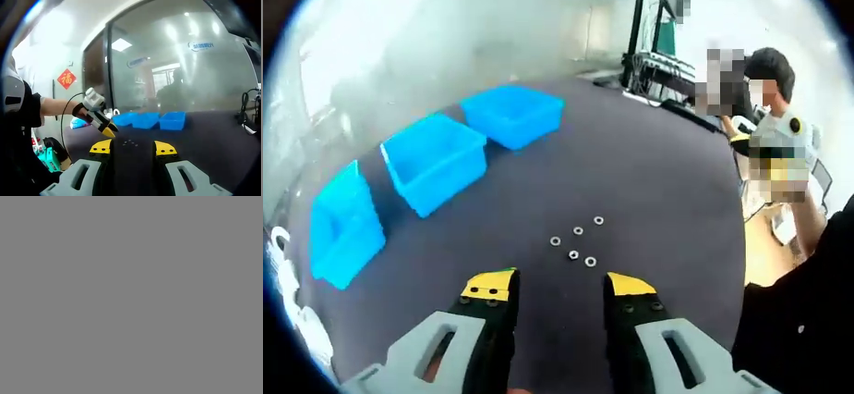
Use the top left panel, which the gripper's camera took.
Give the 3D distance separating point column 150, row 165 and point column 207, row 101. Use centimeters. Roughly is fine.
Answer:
63
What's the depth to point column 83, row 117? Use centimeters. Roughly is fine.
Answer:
28
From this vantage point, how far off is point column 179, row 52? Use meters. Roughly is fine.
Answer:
0.56
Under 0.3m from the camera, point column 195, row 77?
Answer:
No
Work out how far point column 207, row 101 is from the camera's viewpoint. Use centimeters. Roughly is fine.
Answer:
49
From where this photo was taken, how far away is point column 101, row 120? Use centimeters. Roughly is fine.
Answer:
33
